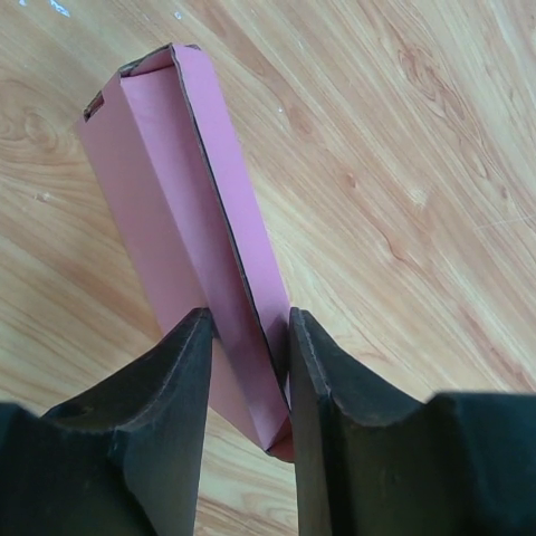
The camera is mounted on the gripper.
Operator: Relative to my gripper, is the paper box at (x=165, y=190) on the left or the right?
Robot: Left.
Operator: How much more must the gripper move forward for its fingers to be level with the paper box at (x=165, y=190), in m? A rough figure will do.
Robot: 0.02 meters.
